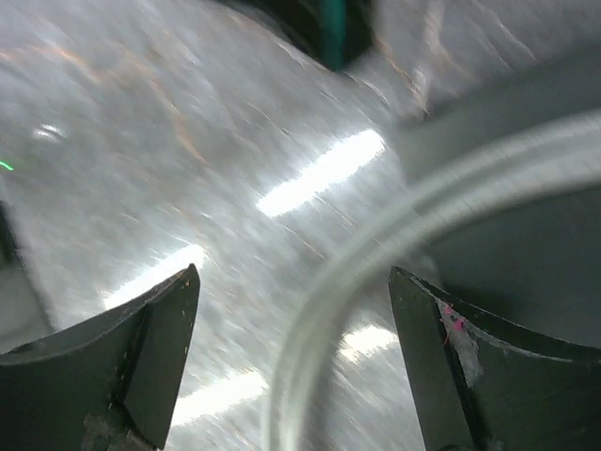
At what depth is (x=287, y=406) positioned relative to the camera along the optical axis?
198 mm

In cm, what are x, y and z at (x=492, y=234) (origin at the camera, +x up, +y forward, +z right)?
(-0.3, 13.7, 7.2)

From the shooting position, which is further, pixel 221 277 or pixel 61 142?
pixel 61 142

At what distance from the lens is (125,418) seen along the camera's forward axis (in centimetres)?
8.5

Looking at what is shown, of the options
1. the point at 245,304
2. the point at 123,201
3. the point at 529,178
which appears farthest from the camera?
the point at 123,201

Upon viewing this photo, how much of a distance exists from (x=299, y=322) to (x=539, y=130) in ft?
0.444

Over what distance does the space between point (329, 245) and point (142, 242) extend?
12.4 cm

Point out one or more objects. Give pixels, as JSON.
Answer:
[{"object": "blurred grey cable", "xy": [310, 319]}]

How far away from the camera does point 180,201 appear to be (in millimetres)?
214

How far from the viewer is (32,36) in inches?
10.06

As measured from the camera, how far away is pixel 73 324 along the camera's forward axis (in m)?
0.267

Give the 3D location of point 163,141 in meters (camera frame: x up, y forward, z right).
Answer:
(0.050, 0.216, -0.079)

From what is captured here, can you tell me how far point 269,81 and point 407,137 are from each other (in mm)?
74

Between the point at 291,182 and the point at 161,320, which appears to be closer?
the point at 161,320

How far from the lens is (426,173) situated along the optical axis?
15.7 centimetres

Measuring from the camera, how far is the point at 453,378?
0.294ft

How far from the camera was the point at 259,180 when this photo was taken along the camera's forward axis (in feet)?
0.628

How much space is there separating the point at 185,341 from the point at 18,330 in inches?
9.87
